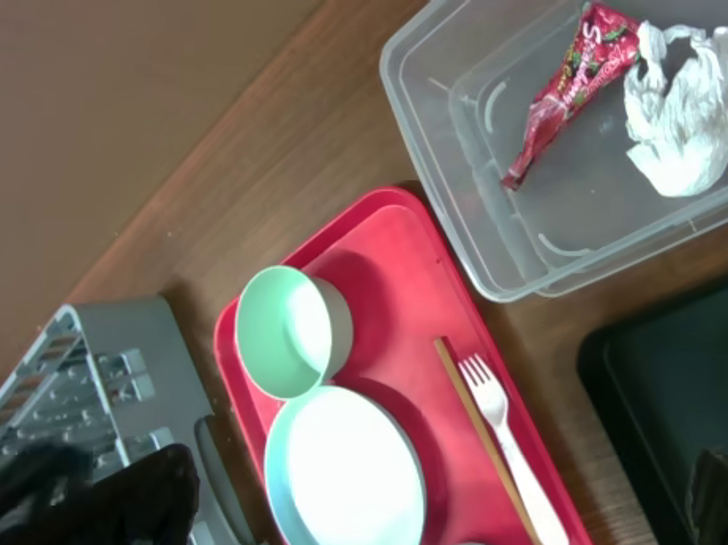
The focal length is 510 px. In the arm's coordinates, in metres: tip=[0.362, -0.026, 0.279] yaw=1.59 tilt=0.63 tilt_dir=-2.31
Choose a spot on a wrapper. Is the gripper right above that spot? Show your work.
Wrapper: at (572, 86)
Where the gripper would land: (642, 332)
Gap right in the image ~ -0.044 m
Gap up in the image ~ 0.168 m
Image right, in the arm's axes = (cos(yaw), sin(yaw)) = (cos(1.59), sin(1.59)) = (-0.019, 1.000)
Image up, in the arm's axes = (-sin(yaw), cos(yaw)) = (-1.000, -0.019)
Move = gap right * image right + gap up * image up = -0.044 * (-0.019, 1.000) + 0.168 * (-1.000, -0.019) = (-0.167, -0.047) m
New position = tip + move = (0.362, -0.026) + (-0.167, -0.047) = (0.195, -0.073) m
Distance to move = sqrt((-0.167)**2 + (-0.047)**2) = 0.173 m
Lined up (within 0.02 m)? 0.173 >= 0.02, so no
